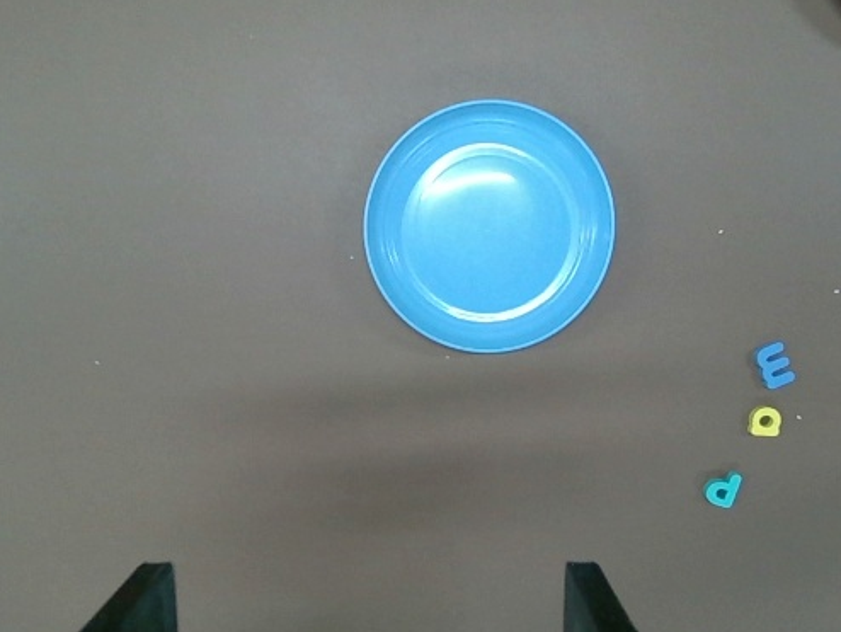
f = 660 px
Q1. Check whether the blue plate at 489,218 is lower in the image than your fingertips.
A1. no

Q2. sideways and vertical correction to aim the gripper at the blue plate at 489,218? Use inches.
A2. right: 2.8 / up: 4.6

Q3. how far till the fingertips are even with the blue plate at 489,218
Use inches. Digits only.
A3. 15.1

